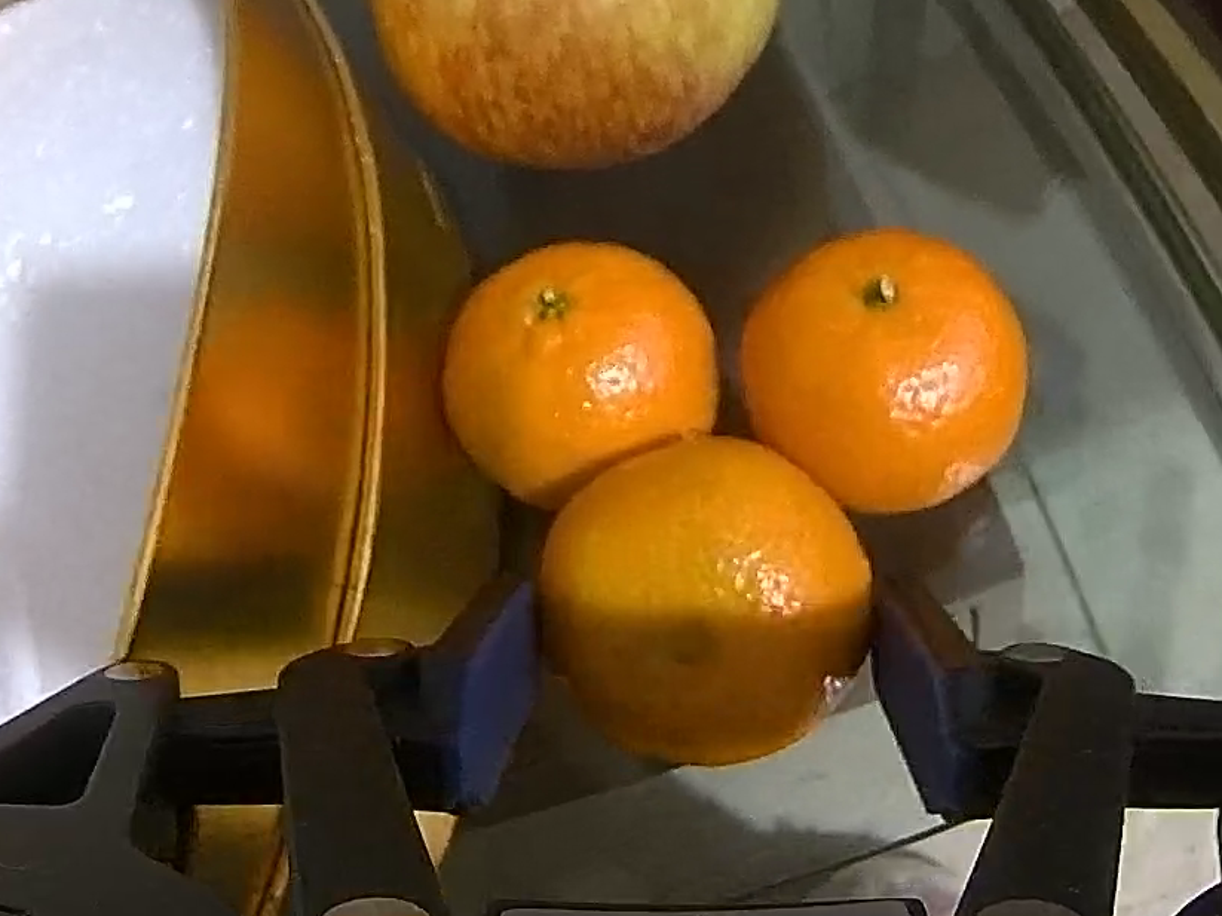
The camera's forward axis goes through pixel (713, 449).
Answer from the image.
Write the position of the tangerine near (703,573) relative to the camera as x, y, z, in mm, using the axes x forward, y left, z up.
(123, 1, -23)
